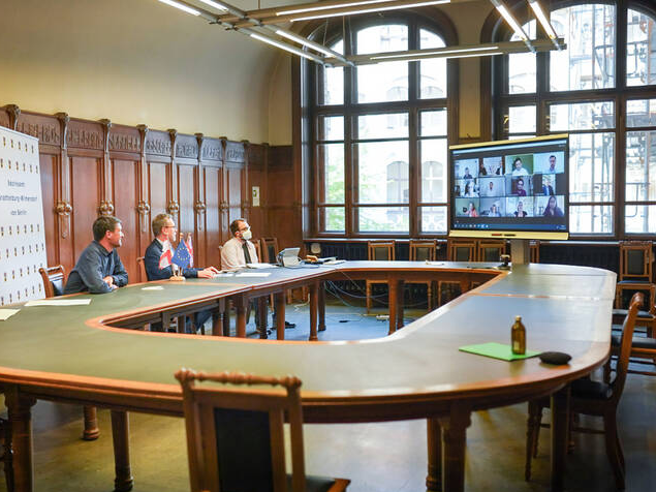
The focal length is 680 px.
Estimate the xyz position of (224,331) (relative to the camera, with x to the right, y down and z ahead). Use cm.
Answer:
(-84, 70, 553)

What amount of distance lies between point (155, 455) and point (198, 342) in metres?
1.14

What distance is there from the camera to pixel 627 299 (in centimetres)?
830

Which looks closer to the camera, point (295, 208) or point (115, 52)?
point (115, 52)

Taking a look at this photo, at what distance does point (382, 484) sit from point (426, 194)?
6721mm

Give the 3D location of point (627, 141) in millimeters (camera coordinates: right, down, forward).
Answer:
(3843, -1346, 8846)

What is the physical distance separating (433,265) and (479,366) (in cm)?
446

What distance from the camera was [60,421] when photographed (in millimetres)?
4418

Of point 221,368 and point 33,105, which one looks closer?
point 221,368

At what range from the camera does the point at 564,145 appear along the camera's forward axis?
22.0ft

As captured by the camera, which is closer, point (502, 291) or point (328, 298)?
point (502, 291)

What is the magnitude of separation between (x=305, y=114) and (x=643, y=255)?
498 cm

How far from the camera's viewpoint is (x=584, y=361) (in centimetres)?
260

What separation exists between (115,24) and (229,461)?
630 cm

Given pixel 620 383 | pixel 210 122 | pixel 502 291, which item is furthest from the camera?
pixel 210 122

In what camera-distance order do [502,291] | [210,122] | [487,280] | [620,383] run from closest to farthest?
[620,383] < [502,291] < [487,280] < [210,122]

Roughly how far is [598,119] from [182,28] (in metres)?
5.39

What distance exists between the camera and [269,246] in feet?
30.8

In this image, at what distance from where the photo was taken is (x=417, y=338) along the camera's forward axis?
304 centimetres

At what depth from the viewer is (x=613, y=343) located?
4.43 metres

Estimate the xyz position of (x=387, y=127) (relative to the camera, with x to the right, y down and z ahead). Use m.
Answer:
(0.86, -1.71, 9.85)

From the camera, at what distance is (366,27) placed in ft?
32.3

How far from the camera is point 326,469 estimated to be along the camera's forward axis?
3.57 meters
